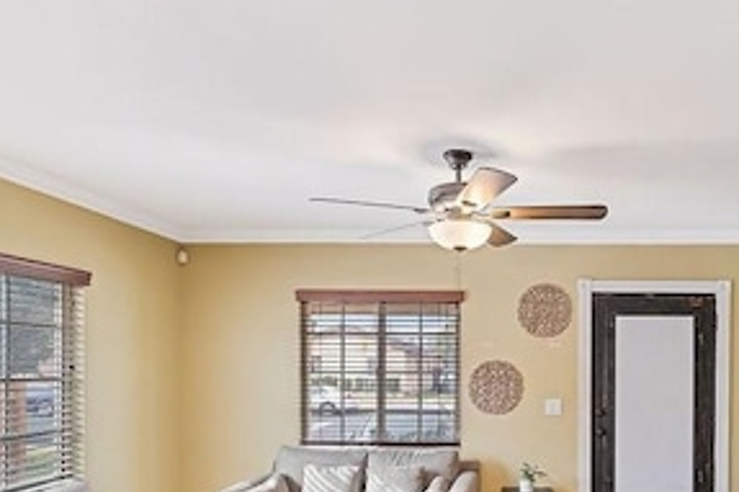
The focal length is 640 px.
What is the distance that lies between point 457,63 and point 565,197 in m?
1.83

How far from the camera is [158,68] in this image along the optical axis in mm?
2512

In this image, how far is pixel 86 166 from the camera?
3.83 meters

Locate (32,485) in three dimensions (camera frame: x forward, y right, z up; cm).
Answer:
(389, -181, -137)

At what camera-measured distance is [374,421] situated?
16.2ft

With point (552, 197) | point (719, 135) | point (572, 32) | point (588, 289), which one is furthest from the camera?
point (588, 289)

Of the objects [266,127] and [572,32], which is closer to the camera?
[572,32]

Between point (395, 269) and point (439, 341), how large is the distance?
653 millimetres

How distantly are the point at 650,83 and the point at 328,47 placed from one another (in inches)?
43.6

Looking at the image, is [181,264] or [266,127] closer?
[266,127]

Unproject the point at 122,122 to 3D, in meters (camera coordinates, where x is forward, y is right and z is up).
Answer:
(3.11, -0.98, 0.48)

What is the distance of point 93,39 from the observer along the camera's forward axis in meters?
2.35

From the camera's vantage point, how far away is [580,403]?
14.9 ft

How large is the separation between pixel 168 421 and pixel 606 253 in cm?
355

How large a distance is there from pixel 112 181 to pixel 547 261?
286cm

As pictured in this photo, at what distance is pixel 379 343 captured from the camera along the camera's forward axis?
16.4ft

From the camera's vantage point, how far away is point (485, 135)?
285cm

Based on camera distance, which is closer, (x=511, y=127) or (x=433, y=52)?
(x=433, y=52)

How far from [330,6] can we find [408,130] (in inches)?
36.8

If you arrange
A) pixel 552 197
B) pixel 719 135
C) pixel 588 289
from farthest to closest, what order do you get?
1. pixel 588 289
2. pixel 552 197
3. pixel 719 135

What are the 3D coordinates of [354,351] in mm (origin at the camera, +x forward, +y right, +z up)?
(5056, -75, -841)

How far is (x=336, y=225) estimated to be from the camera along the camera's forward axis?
4.95m

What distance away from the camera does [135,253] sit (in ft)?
16.2
